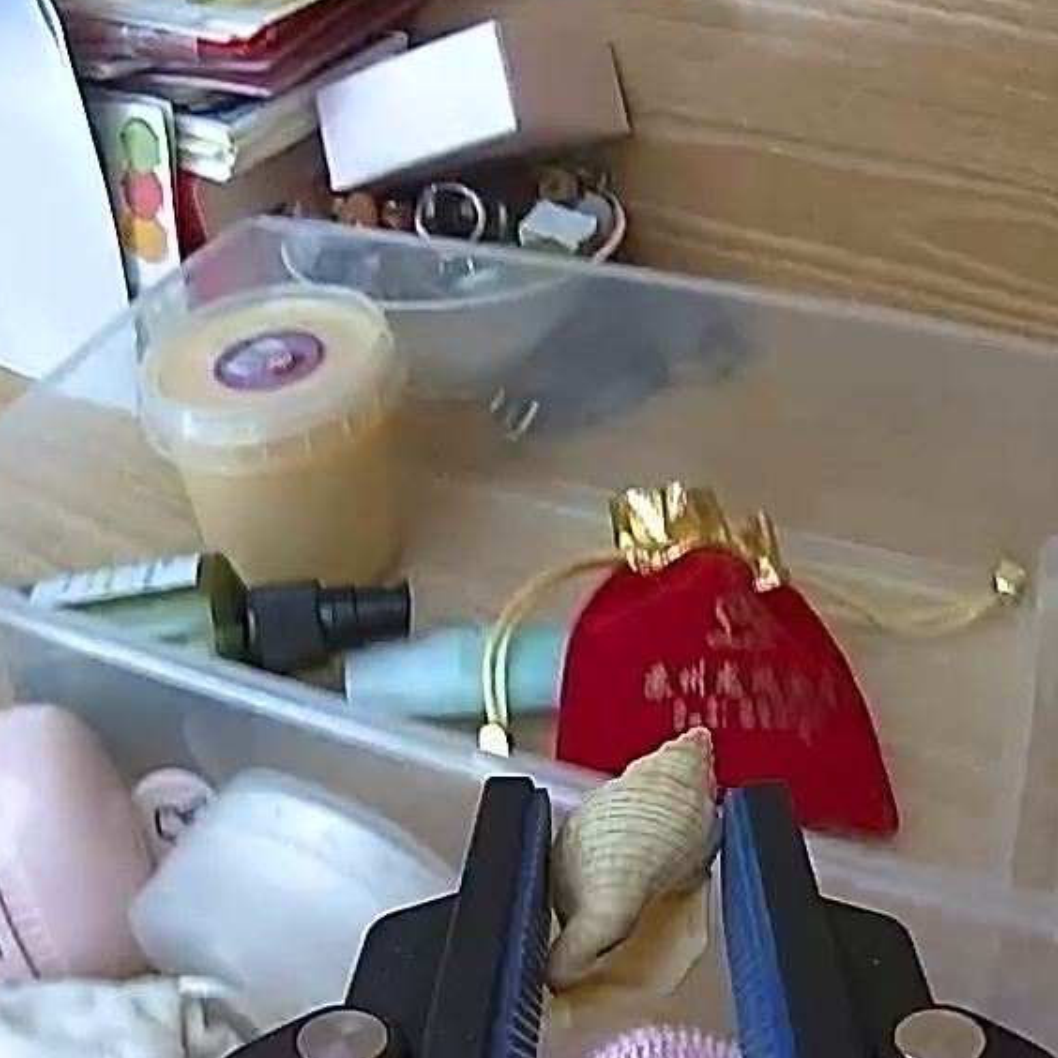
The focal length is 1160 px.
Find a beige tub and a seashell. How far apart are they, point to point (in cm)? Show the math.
Beige tub: at (272, 434), depth ≈ 25.5 cm
Seashell: at (634, 850), depth ≈ 11.8 cm
Offset across the image ≈ 9.8 cm
Depth offset = 25.5 − 11.8 = 13.7 cm
Straight-line distance = √(offset across the image² + depth offset²) = √(9.8² + 13.7²) = 16.8 cm
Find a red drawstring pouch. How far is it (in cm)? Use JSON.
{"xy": [723, 681], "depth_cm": 24.6}
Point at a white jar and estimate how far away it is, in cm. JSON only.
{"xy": [287, 884], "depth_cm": 17.1}
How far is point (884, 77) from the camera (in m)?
0.328
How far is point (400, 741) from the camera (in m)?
0.175
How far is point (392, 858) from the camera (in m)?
0.175
